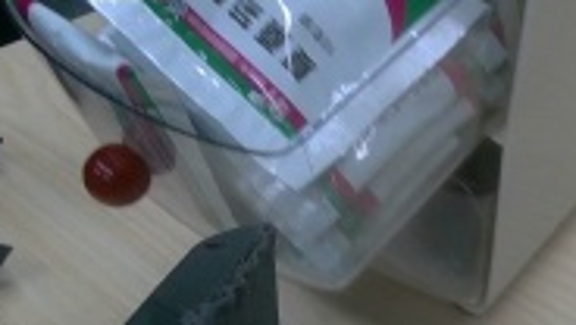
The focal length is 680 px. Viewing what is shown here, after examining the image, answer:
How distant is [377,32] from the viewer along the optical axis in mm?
179

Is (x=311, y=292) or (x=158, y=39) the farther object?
(x=311, y=292)

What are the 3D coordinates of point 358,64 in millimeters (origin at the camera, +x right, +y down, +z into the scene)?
(18, -25, 175)

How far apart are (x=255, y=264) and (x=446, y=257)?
0.587 feet

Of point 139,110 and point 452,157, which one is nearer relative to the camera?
point 139,110

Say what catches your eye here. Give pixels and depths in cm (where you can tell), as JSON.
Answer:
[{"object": "clear drawer", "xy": [223, 129]}, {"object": "little red knob", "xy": [117, 176], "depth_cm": 19.1}]

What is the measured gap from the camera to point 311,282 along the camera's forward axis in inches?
7.38

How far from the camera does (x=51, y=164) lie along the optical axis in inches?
15.86

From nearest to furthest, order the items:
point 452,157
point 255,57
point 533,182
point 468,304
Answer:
point 255,57
point 452,157
point 533,182
point 468,304

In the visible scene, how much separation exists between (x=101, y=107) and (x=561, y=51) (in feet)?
0.452

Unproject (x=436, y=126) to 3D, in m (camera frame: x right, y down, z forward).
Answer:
(0.042, -0.010, 0.190)

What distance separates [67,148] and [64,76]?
0.232 meters

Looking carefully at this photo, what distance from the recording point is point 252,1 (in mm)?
173

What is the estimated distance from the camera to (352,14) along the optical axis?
17.7cm

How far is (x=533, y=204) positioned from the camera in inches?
9.92

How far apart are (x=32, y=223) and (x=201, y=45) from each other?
229mm

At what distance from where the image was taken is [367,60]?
0.176 metres

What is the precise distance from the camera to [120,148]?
19.4 centimetres
